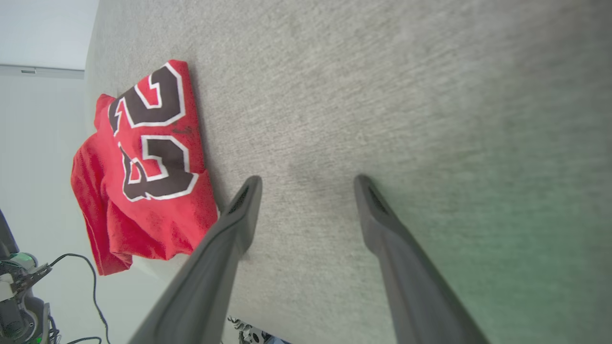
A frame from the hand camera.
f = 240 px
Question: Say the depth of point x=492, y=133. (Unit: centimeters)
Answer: 6.8 centimeters

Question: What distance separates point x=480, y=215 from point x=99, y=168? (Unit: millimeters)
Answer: 330 millimeters

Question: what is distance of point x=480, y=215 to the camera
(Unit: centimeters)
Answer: 7.4 centimeters

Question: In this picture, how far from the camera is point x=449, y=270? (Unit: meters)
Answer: 0.084 meters

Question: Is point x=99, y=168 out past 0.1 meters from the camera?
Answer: yes

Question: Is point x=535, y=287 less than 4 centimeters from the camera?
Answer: no

